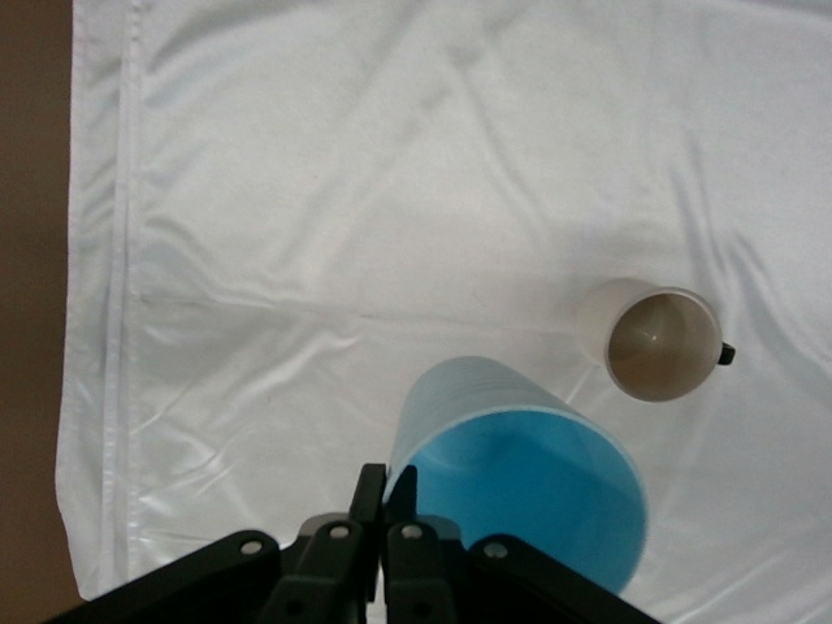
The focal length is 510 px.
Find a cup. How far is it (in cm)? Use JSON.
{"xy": [654, 337], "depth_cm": 46.4}
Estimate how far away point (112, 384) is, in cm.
47.3
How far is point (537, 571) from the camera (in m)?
0.102
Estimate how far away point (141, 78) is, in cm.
41.8
